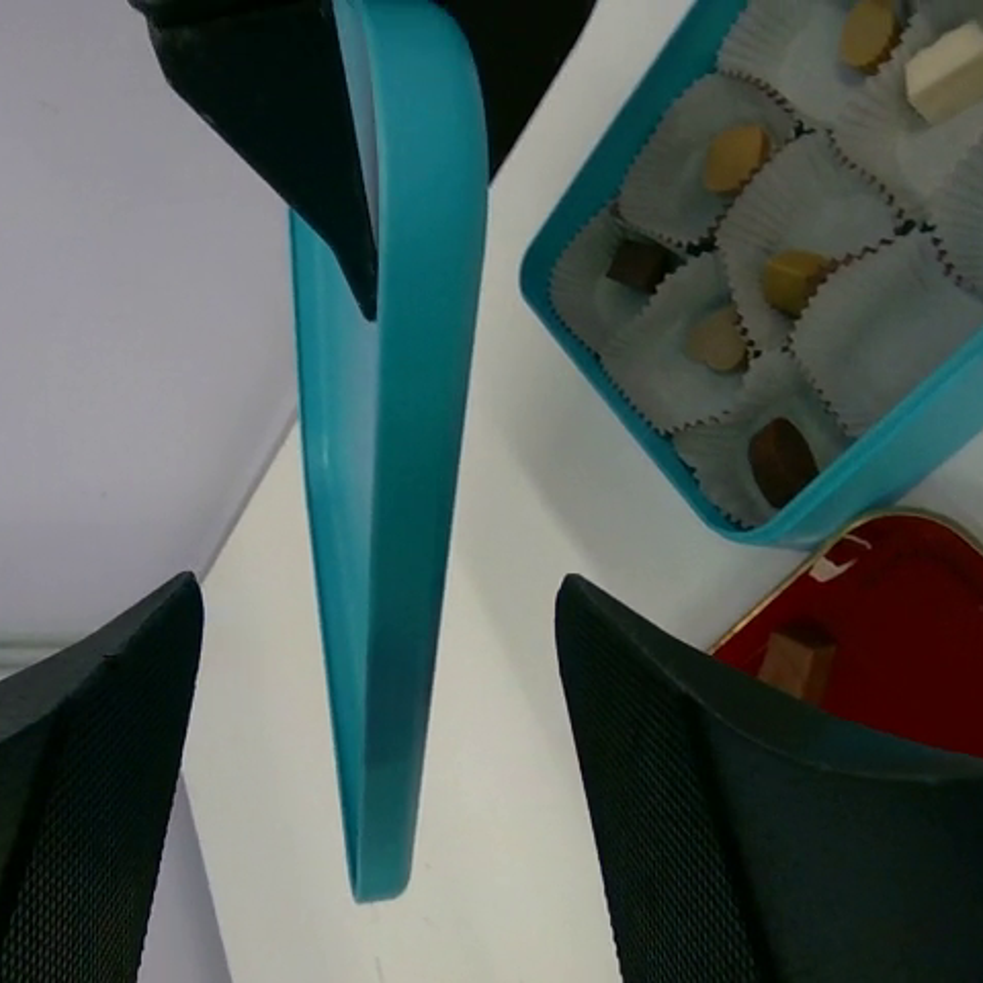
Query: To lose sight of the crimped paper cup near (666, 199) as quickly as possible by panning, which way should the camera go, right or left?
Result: left
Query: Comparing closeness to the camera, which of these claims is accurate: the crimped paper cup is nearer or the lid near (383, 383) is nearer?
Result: the lid is nearer
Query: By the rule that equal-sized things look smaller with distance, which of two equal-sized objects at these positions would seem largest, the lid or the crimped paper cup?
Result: the lid
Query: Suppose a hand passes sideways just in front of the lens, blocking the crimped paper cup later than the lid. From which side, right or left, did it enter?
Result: left
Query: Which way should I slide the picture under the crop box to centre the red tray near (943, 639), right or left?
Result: left
